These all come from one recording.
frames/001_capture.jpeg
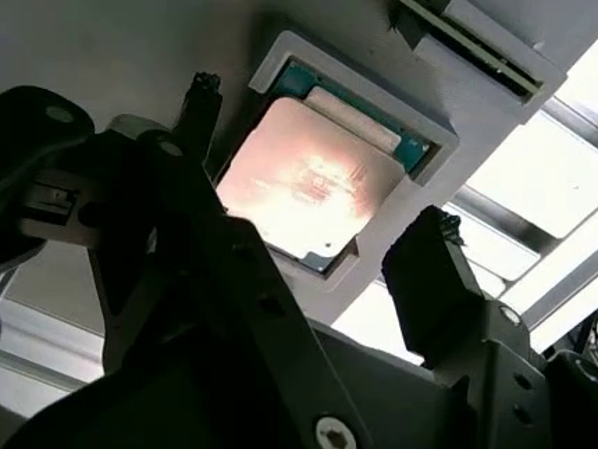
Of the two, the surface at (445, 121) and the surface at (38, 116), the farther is the surface at (445, 121).
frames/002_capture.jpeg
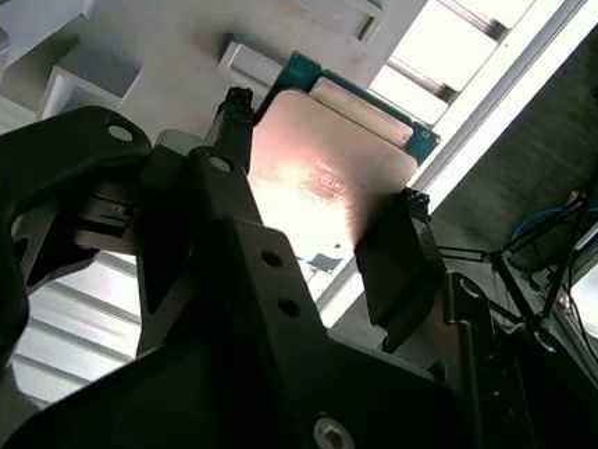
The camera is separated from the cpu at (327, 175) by 5.8 inches.
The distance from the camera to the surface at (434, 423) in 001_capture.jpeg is 3.2 inches.
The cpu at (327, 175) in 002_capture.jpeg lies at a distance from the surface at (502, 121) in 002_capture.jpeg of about 7.8 inches.
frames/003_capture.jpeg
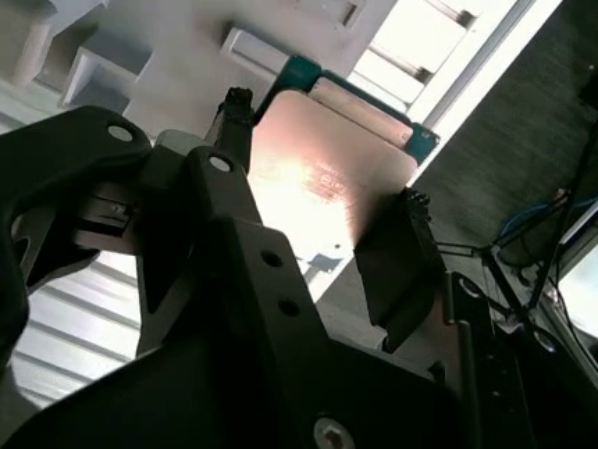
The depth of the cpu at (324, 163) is 5.6 inches.
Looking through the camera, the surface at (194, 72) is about 12.7 inches away.
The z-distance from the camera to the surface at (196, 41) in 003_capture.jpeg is 12.3 inches.
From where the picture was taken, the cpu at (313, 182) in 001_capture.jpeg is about 6.0 inches away.
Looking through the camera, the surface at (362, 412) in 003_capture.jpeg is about 2.7 inches away.
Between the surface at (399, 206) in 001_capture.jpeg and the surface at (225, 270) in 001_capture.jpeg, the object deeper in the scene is the surface at (399, 206) in 001_capture.jpeg.
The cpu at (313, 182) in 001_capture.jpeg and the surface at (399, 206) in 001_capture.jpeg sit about 1.4 inches from each other.
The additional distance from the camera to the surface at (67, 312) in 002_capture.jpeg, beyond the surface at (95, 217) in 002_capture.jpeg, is 10.8 inches.
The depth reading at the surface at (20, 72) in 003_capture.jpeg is 7.2 inches.
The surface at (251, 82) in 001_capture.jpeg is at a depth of 5.4 inches.
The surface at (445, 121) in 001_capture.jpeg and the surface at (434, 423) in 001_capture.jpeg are 3.7 inches apart.
